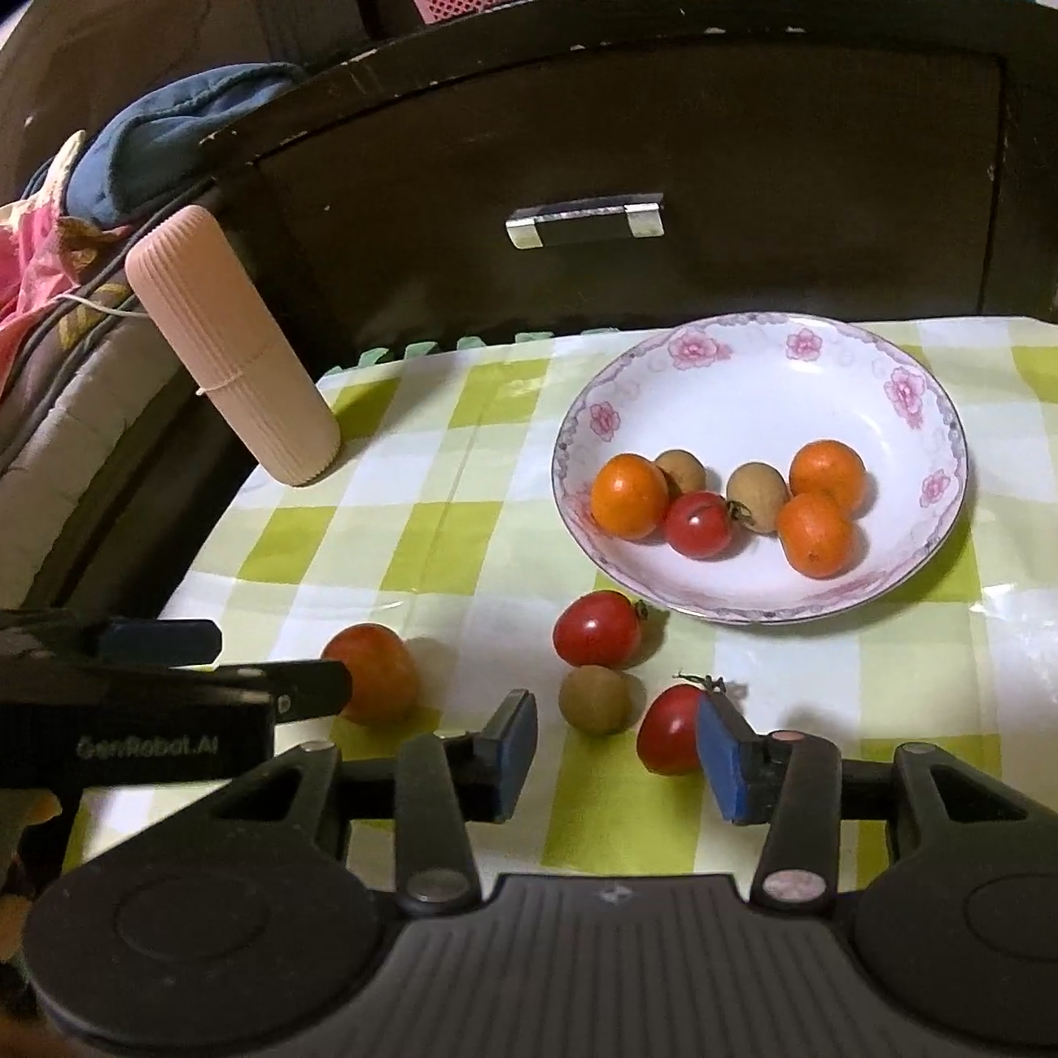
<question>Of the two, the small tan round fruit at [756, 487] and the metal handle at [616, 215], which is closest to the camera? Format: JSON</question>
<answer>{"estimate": "small tan round fruit"}</answer>
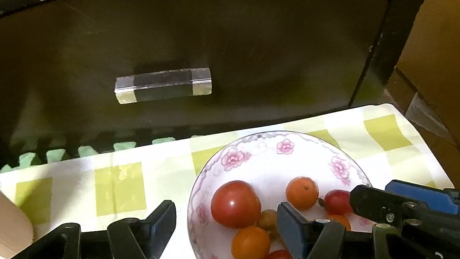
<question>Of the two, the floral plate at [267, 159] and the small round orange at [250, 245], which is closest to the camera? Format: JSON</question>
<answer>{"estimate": "small round orange"}</answer>
